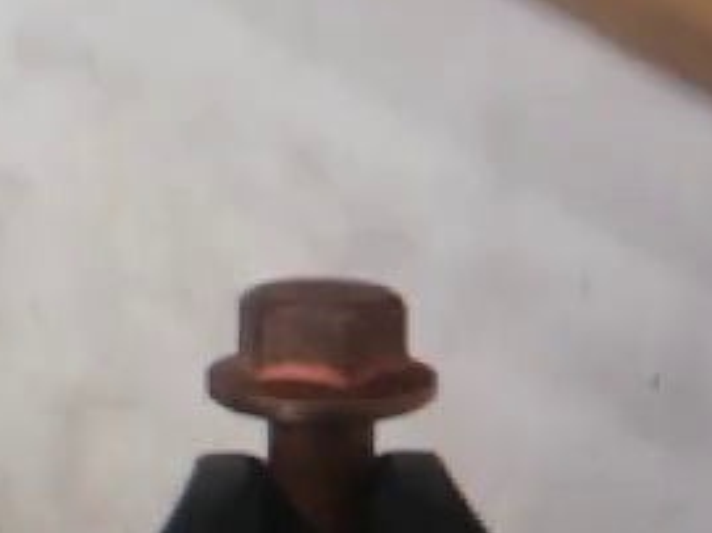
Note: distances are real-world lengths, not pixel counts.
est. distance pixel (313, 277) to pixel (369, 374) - 89 mm.
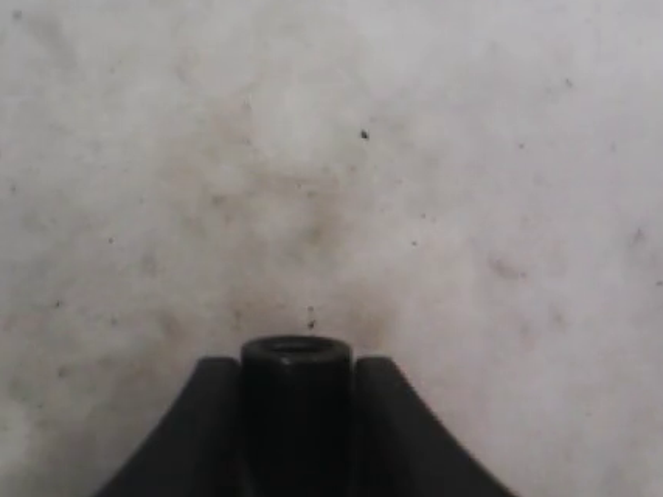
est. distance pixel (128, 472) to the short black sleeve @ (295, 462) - 33 mm.
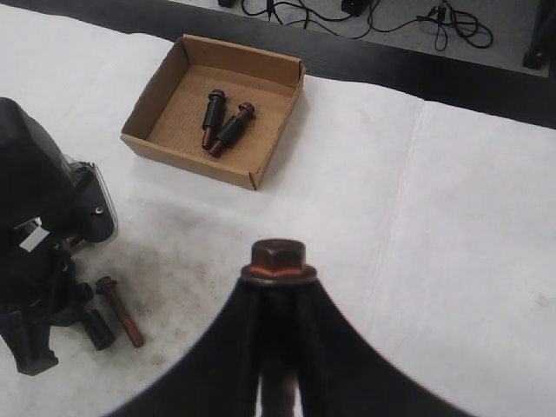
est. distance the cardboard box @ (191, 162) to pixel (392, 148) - 215 mm.
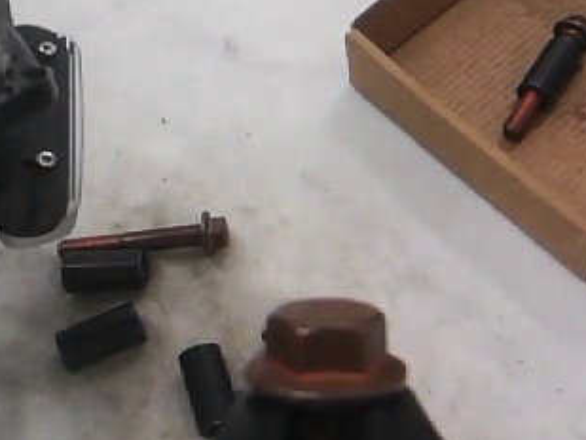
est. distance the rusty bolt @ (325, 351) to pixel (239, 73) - 365 mm.
